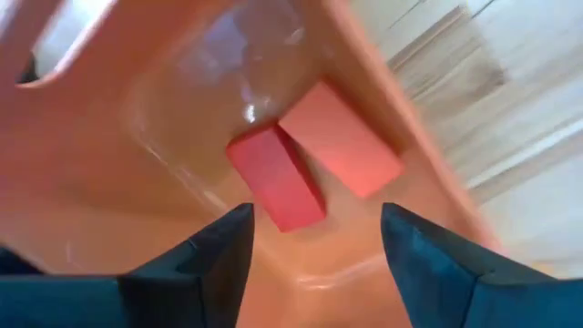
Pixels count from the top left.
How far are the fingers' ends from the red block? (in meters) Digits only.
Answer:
0.053
